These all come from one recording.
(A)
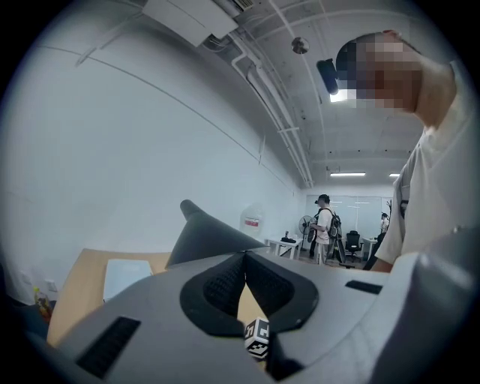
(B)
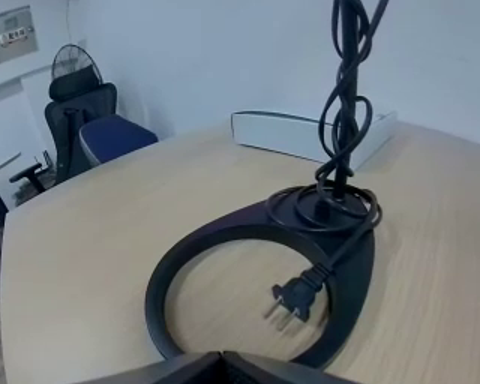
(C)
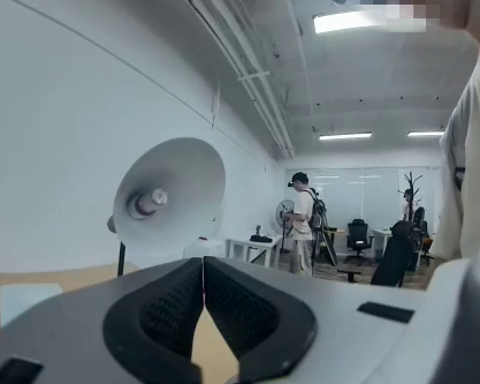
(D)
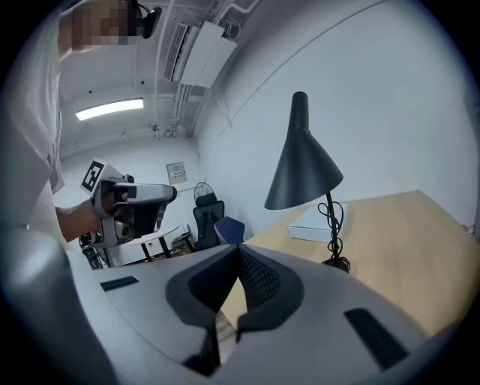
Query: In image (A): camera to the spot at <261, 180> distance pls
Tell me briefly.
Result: 2.02 meters from the camera.
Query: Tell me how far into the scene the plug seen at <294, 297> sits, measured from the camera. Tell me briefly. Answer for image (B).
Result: Looks like 0.13 meters.
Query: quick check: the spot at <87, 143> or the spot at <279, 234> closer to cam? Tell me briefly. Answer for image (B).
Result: The closer one is the spot at <279, 234>.
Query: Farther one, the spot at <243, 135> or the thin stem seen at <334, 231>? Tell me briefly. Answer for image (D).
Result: The spot at <243, 135> is farther.
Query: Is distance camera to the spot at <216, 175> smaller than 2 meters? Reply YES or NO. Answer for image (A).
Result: YES
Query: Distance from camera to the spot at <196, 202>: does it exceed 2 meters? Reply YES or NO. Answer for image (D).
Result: NO
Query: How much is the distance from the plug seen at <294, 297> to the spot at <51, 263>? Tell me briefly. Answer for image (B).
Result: Around 0.25 meters, point to point.
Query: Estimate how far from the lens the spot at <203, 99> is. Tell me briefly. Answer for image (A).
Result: 1.04 meters or so.
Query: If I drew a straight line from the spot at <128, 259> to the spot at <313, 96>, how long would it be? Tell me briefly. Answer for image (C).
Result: About 4.63 meters apart.
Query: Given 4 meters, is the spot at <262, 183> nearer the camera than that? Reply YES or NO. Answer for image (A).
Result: YES
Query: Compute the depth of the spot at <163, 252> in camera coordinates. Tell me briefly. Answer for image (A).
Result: Estimated at 0.79 meters.
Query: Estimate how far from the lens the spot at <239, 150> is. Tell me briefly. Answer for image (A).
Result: The depth is 1.54 meters.
